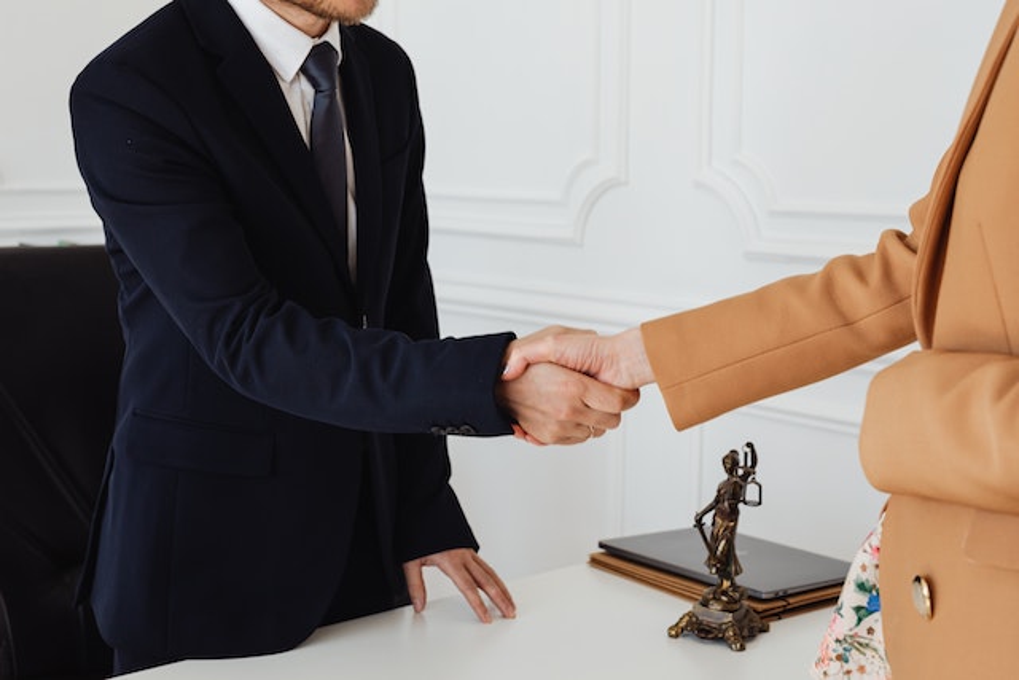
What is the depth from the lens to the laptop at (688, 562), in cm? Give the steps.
Edge pixels: (599, 543), (849, 566)
True size parallel to the image plane ≈ 36.9 cm
Size in the image = √((849 − 599)² + (566 − 543)²) = 251 px
Focal length ≈ 1390 px
Depth = focal length × true size / size in the image = 1390 × 36.9 / 251 = 204.3 cm
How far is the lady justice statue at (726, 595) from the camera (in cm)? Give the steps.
Edge pixels: (754, 445), (708, 640)
True size parallel to the image plane ≈ 26.1 cm
Size in the image = √((754 − 708)² + (640 − 445)²) = 200 px
Depth = focal length × true size / size in the image = 1390 × 26.1 / 200 = 181.4 cm
